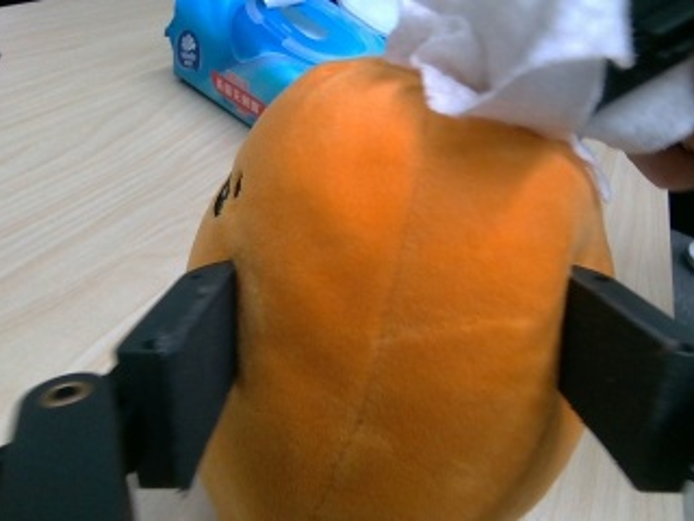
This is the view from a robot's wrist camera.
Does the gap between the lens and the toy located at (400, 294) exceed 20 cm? no
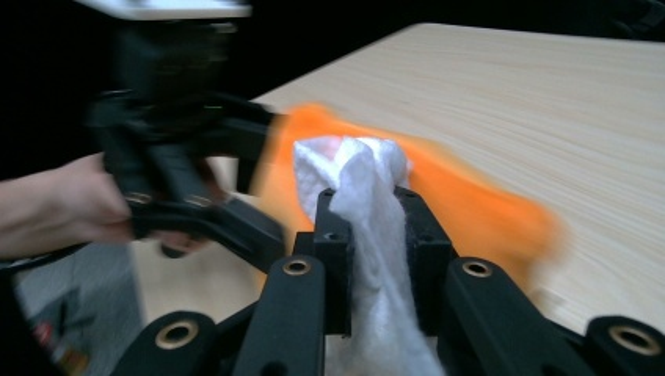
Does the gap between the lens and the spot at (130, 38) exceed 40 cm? no
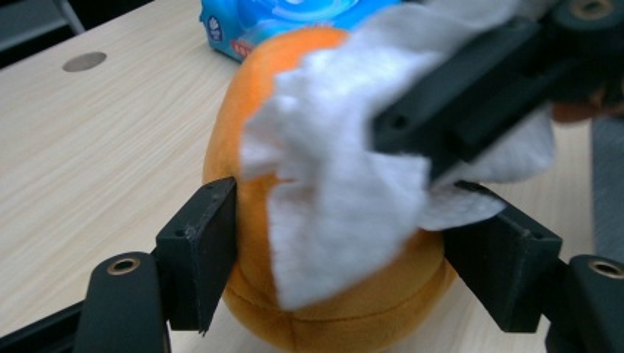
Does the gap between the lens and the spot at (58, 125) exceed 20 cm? yes
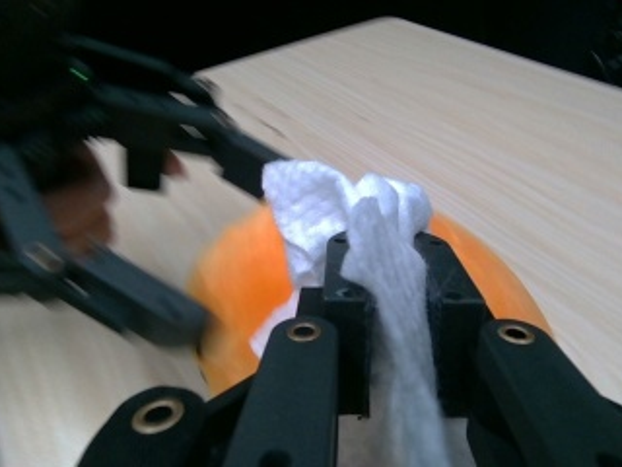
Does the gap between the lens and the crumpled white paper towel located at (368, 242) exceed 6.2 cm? yes
